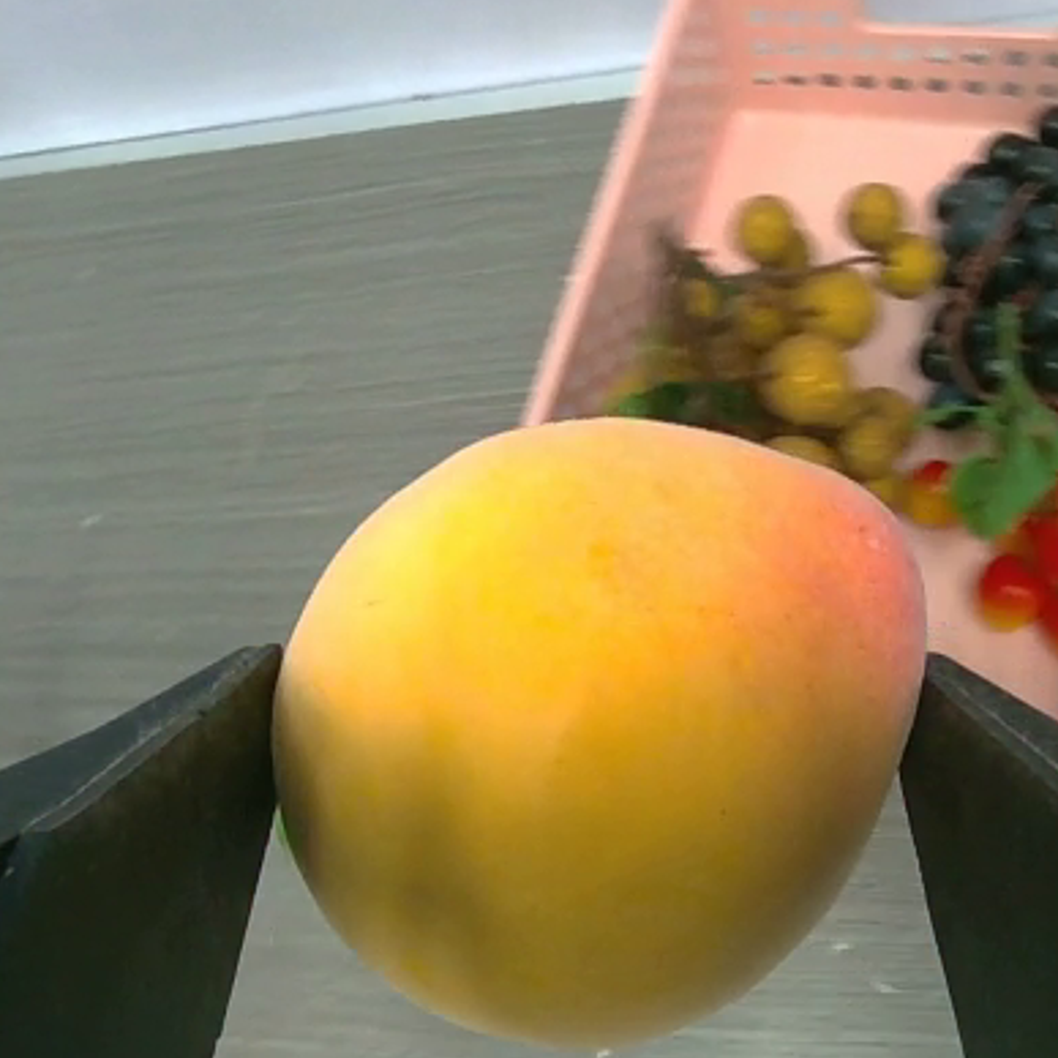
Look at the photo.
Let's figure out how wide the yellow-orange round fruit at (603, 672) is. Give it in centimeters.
7.1 cm
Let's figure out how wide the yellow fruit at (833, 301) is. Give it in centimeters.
2.4 cm
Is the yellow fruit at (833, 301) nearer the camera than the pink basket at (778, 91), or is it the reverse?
The yellow fruit
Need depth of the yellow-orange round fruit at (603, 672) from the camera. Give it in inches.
4.3 in
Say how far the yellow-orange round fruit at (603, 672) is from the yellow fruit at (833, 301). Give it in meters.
0.244 m
